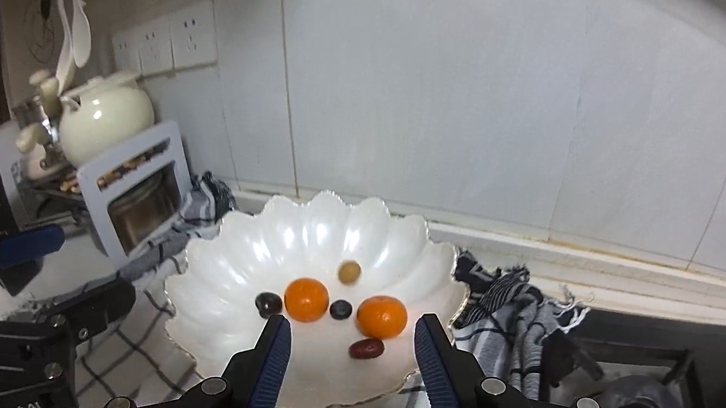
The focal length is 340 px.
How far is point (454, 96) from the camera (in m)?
0.324
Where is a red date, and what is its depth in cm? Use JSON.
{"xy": [367, 349], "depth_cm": 28.5}
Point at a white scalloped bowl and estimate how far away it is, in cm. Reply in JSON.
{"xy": [239, 271], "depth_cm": 36.6}
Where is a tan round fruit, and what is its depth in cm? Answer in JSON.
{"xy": [349, 271], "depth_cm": 38.4}
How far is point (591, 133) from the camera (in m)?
0.284
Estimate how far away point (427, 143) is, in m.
0.365
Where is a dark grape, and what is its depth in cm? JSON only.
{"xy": [269, 302], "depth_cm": 32.2}
